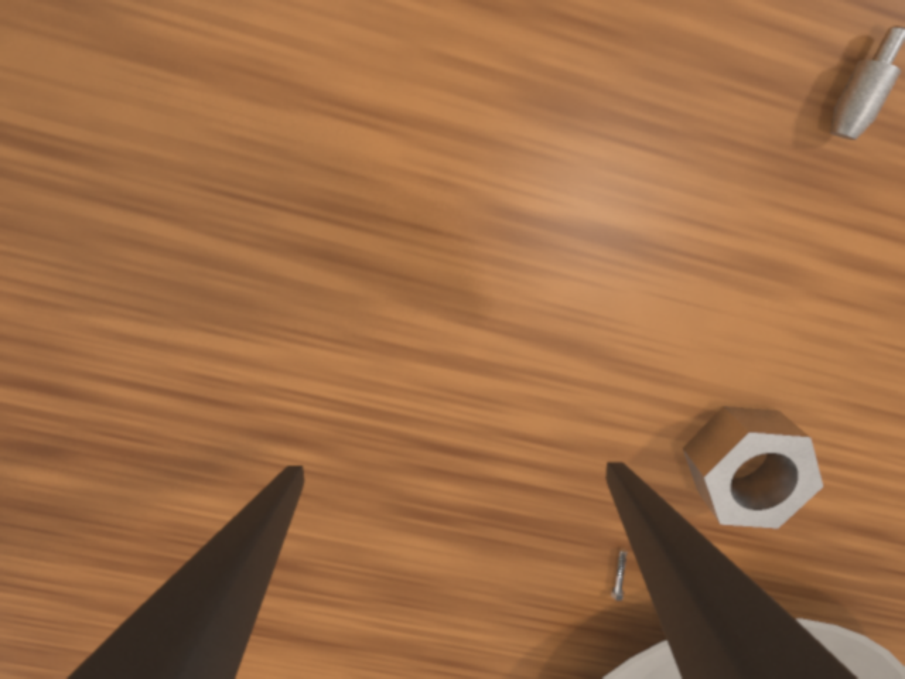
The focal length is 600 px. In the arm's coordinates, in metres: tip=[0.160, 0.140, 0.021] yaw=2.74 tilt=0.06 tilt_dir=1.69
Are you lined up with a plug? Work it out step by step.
Plug: at (868, 88)
Where the gripper would land: (446, 344)
Gap right in the picture ≈ 0.126 m
Gap up in the picture ≈ 0.082 m
Picture right, in the arm's axes = (cos(yaw), sin(yaw)) = (cos(2.74), sin(2.74)) = (-0.920, 0.391)
Picture up, in the arm's axes = (-sin(yaw), cos(yaw)) = (-0.391, -0.920)
Move = gap right * picture right + gap up * picture up = 0.126 * (-0.920, 0.391) + 0.082 * (-0.391, -0.920) = (-0.148, -0.026) m
Goal = tip + move = (0.160, 0.140) + (-0.148, -0.026) = (0.012, 0.114) m
Length of the move = sqrt((-0.148)^2 + (-0.026)^2) = 0.150 m
Lined up (within 0.02 m)? 0.150 >= 0.02, so no
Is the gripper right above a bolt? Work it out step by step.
Bolt: at (620, 576)
Where the gripper would land: (446, 344)
Gap right in the picture ≈ 0.070 m
Gap up in the picture ≈ -0.104 m
Picture right, in the arm's axes = (cos(yaw), sin(yaw)) = (cos(2.74), sin(2.74)) = (-0.920, 0.391)
Picture up, in the arm's axes = (-sin(yaw), cos(yaw)) = (-0.391, -0.920)
Move = gap right * picture right + gap up * picture up = 0.070 * (-0.920, 0.391) + (-0.104) * (-0.391, -0.920) = (-0.024, 0.123) m
Goal = tip + move = (0.160, 0.140) + (-0.024, 0.123) = (0.136, 0.263) m
Length of the move = sqrt((-0.024)^2 + 0.123^2) = 0.125 m
Lined up (within 0.02 m)? 0.125 >= 0.02, so no
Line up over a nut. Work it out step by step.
Nut: at (768, 481)
Where the gripper would land: (446, 344)
Gap right in the picture ≈ 0.122 m
Gap up in the picture ≈ -0.056 m
Picture right, in the arm's axes = (cos(yaw), sin(yaw)) = (cos(2.74), sin(2.74)) = (-0.920, 0.391)
Picture up, in the arm's axes = (-sin(yaw), cos(yaw)) = (-0.391, -0.920)
Move = gap right * picture right + gap up * picture up = 0.122 * (-0.920, 0.391) + (-0.056) * (-0.391, -0.920) = (-0.090, 0.099) m
Goal = tip + move = (0.160, 0.140) + (-0.090, 0.099) = (0.070, 0.239) m
Length of the move = sqrt((-0.090)^2 + 0.099^2) = 0.134 m
Lined up to begin with (within 0.02 m)? 0.134 >= 0.02, so no
